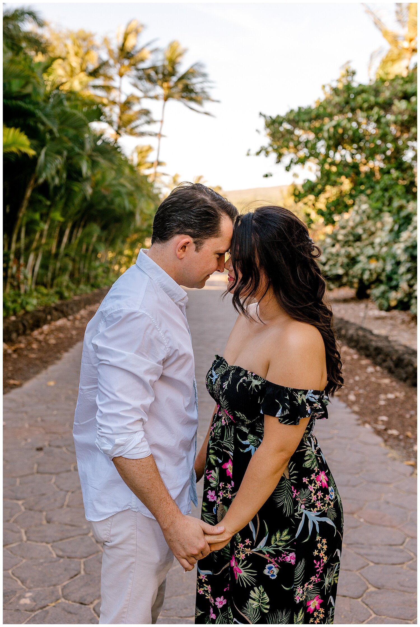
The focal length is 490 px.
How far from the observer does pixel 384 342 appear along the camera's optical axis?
796 centimetres

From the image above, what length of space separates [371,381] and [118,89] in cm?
1990

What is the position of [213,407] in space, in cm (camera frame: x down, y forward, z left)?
(119, 623, -4)

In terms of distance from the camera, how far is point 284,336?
5.36 ft

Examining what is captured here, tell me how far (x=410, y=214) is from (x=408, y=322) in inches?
80.8

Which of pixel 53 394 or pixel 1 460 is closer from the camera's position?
pixel 1 460

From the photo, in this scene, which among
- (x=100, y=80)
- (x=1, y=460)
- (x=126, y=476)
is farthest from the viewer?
(x=100, y=80)

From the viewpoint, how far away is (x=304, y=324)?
1647 millimetres

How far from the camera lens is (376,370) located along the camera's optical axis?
773 cm

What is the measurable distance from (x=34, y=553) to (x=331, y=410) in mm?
4131

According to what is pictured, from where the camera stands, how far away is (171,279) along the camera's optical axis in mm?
1737

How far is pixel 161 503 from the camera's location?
156 centimetres

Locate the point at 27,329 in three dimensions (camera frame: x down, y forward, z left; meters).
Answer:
(0.30, 9.13, 3.41)

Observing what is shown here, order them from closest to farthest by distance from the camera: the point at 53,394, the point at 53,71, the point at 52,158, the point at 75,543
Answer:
the point at 75,543
the point at 53,394
the point at 52,158
the point at 53,71

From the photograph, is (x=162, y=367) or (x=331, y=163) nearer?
(x=162, y=367)

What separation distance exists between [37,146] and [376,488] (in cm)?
726

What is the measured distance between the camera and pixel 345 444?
204 inches

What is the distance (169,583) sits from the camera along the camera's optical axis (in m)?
3.09

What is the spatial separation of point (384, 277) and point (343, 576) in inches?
329

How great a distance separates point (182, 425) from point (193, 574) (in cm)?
194

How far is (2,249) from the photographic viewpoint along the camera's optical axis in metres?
8.87

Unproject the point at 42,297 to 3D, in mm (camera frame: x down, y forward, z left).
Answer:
(-340, 10703, 3656)

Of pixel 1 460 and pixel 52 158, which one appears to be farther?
pixel 52 158
